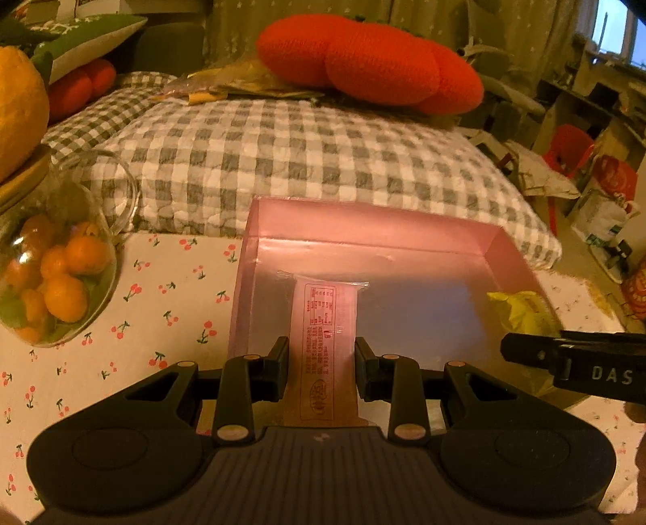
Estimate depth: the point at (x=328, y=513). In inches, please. 1.5 inches
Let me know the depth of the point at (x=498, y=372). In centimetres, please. 20.5 centimetres
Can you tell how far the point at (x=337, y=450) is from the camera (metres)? 0.054 metres
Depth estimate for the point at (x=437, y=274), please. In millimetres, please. 272 millimetres
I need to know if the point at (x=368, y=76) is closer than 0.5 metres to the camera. Yep
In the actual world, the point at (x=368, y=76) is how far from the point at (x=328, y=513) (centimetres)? 37.7 centimetres
